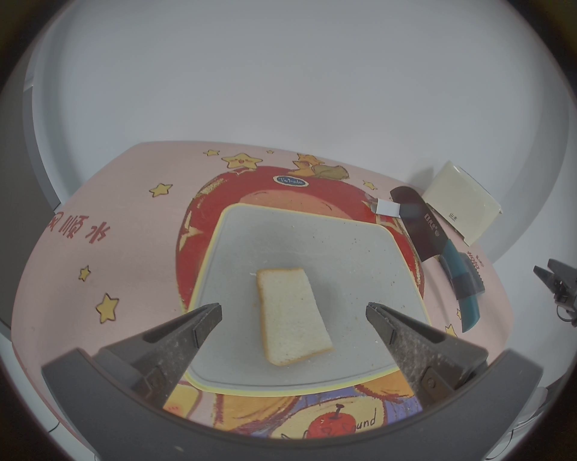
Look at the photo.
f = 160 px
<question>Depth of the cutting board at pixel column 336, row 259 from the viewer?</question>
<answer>7.0 in</answer>
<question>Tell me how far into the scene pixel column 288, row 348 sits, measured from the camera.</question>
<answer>3.9 in</answer>
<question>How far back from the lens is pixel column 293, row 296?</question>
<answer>5.1 in</answer>
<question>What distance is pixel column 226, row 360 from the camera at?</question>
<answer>3.5 in</answer>
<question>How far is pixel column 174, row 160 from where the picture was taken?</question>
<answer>10.5 in</answer>
